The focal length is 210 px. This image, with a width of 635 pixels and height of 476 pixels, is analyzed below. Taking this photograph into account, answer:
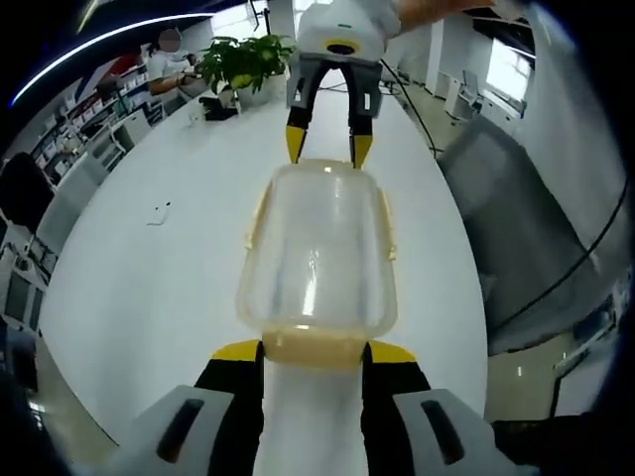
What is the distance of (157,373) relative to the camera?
0.19 metres

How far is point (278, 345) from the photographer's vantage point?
4.39 inches

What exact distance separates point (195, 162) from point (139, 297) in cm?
35.9

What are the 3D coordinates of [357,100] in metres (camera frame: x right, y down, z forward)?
(0.045, -0.147, 0.172)

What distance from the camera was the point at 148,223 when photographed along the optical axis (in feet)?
1.13

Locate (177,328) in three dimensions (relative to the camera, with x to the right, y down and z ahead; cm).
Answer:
(-19.0, 11.6, 23.2)

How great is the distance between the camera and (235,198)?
357 mm

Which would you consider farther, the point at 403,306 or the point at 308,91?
the point at 403,306

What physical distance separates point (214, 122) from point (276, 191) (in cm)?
64.9

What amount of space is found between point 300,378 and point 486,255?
41.9 cm

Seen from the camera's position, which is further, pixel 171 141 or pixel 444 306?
pixel 171 141

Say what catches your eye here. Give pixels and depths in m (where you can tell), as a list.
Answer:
- white desk (129, 288)
- yellow latch (313, 347): 0.113 m
- potted plant (243, 59)

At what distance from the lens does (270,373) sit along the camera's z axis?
0.20 m

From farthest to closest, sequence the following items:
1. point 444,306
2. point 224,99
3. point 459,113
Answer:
point 459,113
point 224,99
point 444,306

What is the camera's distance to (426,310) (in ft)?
0.77

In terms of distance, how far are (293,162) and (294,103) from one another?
0.07 m

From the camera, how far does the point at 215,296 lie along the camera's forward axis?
0.848ft

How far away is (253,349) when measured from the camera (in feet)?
0.31
